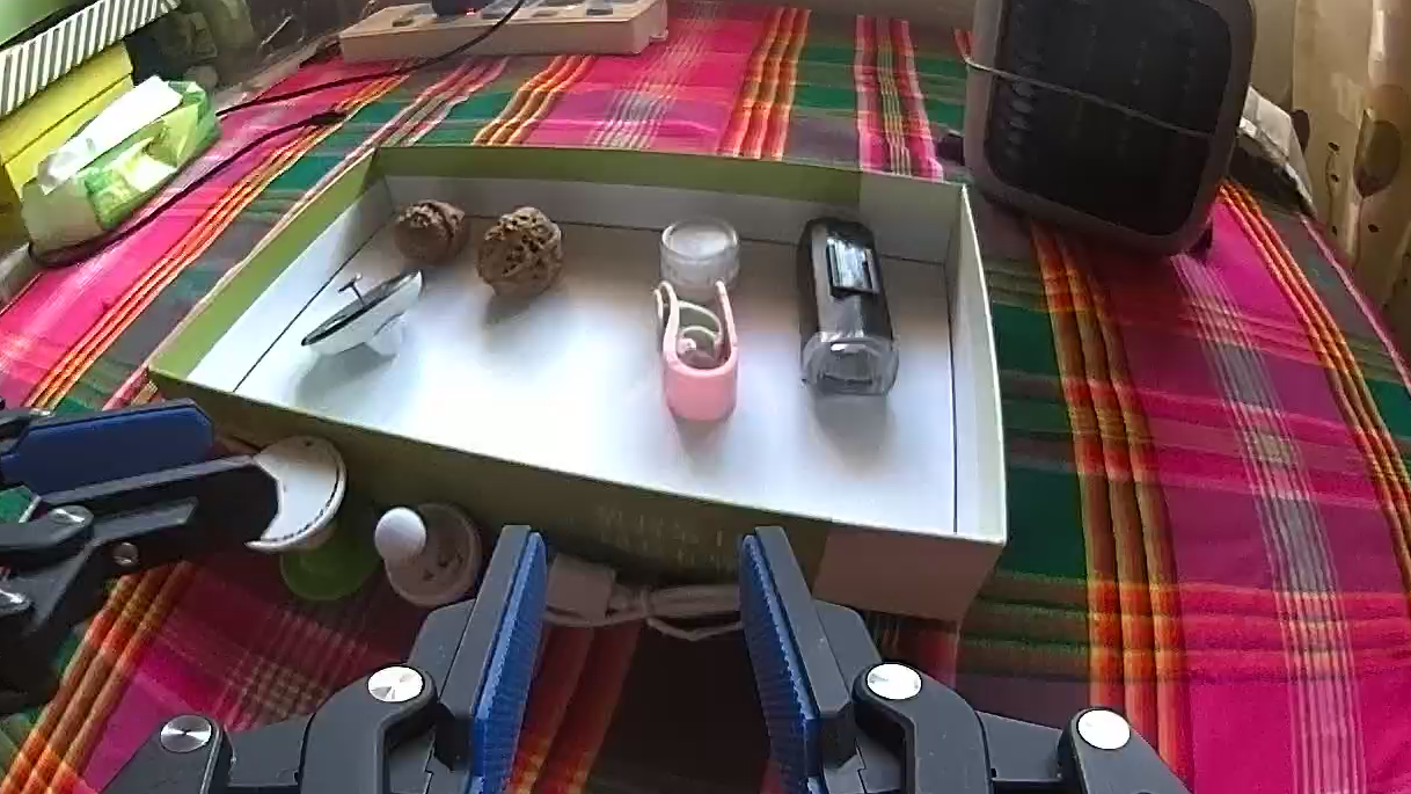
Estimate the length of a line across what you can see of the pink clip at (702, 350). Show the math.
Actual size: about 2.2 cm
Edge pixels: (661, 354), (737, 347)
Apparent size = sqrt((737 - 661)^2 + (354 - 347)^2) = 76 px
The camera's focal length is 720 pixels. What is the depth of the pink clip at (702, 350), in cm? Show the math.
Depth = focal length * actual size / apparent size = 720 * 2.2 / 76 = 20.8 cm
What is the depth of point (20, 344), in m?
0.276
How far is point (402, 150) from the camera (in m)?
0.282
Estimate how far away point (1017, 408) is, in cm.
19.7
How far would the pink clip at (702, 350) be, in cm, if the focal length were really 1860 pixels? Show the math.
Depth = focal length * actual size / apparent size = 1860 * 2.2 / 76 = 53.8 cm
